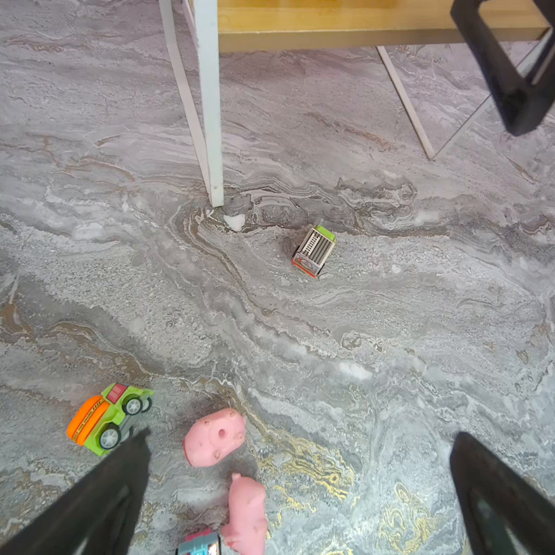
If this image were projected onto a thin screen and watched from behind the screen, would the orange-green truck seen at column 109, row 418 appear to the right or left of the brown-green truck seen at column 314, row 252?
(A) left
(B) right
(B)

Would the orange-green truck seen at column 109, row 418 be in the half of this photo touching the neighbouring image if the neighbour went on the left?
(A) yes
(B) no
(A)

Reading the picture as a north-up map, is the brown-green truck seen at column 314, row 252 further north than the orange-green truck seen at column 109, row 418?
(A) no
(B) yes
(B)

